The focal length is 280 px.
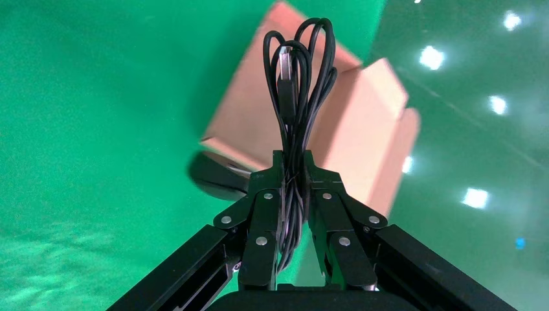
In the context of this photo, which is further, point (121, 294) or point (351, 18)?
point (351, 18)

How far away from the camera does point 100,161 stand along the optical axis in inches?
14.26

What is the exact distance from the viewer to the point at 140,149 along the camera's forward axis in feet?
1.254

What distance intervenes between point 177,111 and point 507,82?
1.762 meters

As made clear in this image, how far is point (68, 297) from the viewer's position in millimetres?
352

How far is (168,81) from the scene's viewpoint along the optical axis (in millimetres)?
394

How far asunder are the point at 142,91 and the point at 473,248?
1423mm

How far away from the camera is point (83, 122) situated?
1.158ft

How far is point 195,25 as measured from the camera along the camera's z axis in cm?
40.7

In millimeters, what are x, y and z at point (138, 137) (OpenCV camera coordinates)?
(-186, -28, 381)

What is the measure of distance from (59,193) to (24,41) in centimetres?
18.3

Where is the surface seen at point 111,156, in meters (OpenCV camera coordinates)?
(-0.216, -0.003, 0.368)

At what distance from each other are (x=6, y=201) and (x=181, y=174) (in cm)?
19.6

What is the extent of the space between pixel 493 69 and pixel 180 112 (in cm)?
166.6

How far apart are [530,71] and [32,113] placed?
2.160 metres

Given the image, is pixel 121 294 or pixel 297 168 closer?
pixel 297 168

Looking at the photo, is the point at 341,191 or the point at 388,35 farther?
the point at 388,35

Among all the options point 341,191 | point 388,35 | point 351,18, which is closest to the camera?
point 341,191

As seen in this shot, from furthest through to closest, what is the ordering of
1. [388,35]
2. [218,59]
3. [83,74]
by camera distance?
[388,35]
[218,59]
[83,74]

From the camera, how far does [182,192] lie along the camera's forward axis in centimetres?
40.8

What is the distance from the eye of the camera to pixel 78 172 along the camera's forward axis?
352 millimetres

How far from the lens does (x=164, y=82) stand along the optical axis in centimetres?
39.2

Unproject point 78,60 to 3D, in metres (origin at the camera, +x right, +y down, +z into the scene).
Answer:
(-0.247, -0.122, 0.349)
